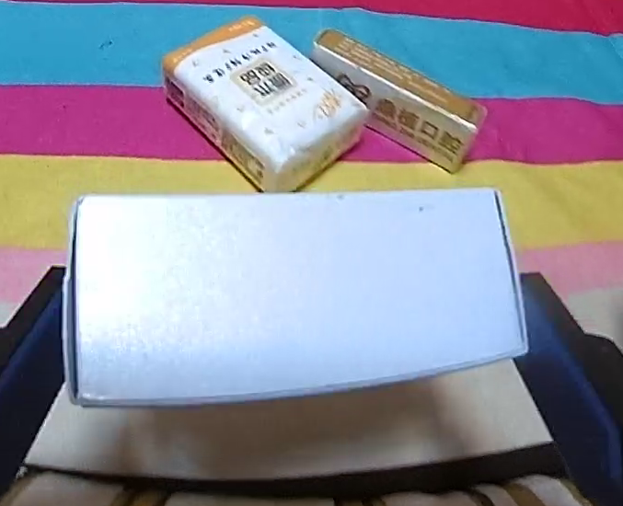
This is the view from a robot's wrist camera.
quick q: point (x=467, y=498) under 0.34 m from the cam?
yes
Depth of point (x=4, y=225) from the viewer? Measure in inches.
7.8 in
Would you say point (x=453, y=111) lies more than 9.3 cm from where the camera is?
yes
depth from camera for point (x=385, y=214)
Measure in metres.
0.104 m
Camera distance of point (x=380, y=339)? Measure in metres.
0.099 m
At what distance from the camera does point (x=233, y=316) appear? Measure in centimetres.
9.6 cm
